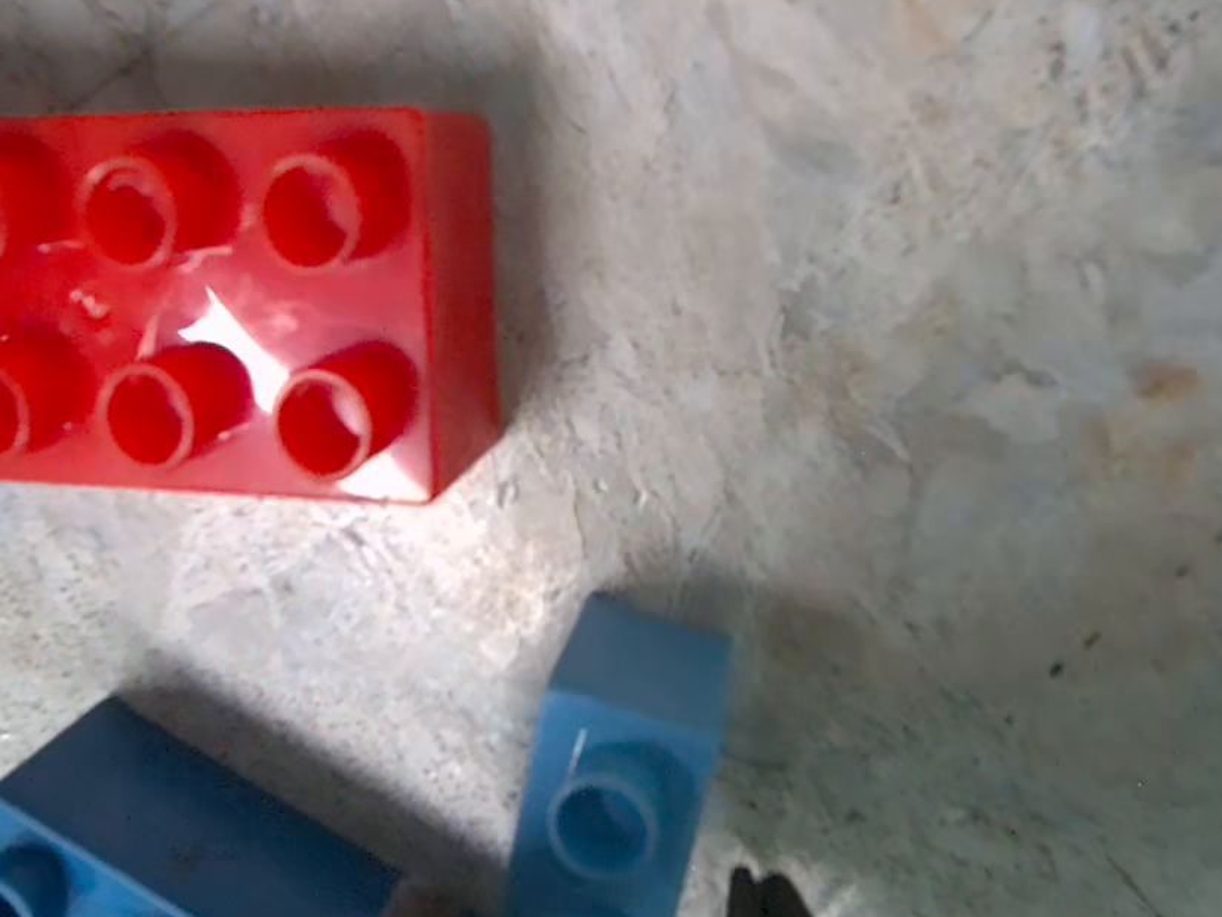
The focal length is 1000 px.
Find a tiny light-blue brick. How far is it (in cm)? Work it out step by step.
Pixel: (639, 698)
Opposite edges: (521, 805), (690, 850)
Size in pixels = sqrt((690 - 521)**2 + (850 - 805)**2) = 175 px
True size ~ 1.6 cm
Depth = focal length * true size / size in pixels = 1000 * 1.6 / 175 = 9.1 cm
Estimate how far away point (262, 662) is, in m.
0.11
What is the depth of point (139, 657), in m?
0.12
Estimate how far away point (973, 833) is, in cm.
9.9
